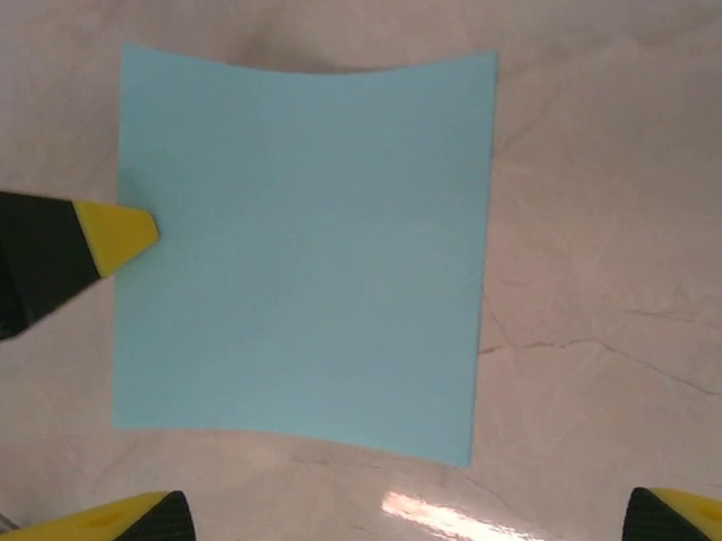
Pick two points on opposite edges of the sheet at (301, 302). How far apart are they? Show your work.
True size ≈ 20.2 cm
Edge pixels: (297, 434), (308, 74)
Size in pixels = √((308 − 297)² + (434 − 74)²) = 360 px
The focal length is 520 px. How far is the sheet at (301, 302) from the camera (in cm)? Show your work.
Depth = focal length × true size / size in pixels = 520 × 20.2 / 360 = 29.2 cm
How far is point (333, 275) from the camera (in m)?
0.284
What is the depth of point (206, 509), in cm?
34.2
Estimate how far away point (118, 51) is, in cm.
40.6
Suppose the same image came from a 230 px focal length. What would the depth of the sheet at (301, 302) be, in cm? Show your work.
Depth = focal length × true size / size in pixels = 230 × 20.2 / 360 = 12.9 cm
